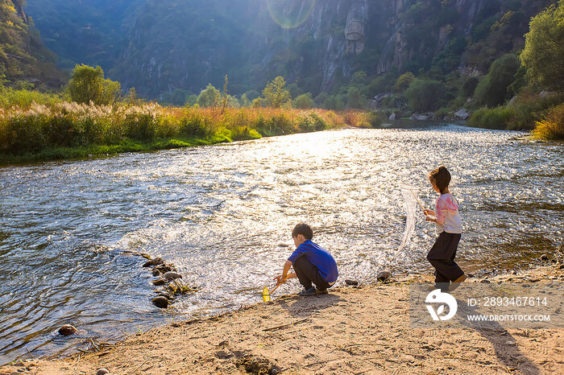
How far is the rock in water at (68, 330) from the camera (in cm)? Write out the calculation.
Endpoints: (57, 332), (76, 328)
Real span ≈ 23.7 cm
Apparent span = √((76 − 57)² + (332 − 328)²) = 19 px
Focal length ≈ 370 px
Depth = focal length × real span / apparent span = 370 × 23.7 / 19 = 461.5 cm
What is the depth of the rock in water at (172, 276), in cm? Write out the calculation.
Endpoints: (163, 276), (181, 274)
Real span ≈ 30.0 cm
Apparent span = √((181 − 163)² + (276 − 274)²) = 18 px
Depth = focal length × real span / apparent span = 370 × 30.0 / 18 = 616.7 cm
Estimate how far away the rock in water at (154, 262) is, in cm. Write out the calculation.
Endpoints: (142, 266), (163, 260)
Real span ≈ 40.1 cm
Apparent span = √((163 − 142)² + (266 − 260)²) = 22 px
Depth = focal length × real span / apparent span = 370 × 40.1 / 22 = 674.4 cm
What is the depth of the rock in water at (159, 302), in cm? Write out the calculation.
Endpoints: (151, 301), (169, 301)
Real span ≈ 25.9 cm
Apparent span = 169 − 151 = 18 px
Depth = focal length × real span / apparent span = 370 × 25.9 / 18 = 532.4 cm
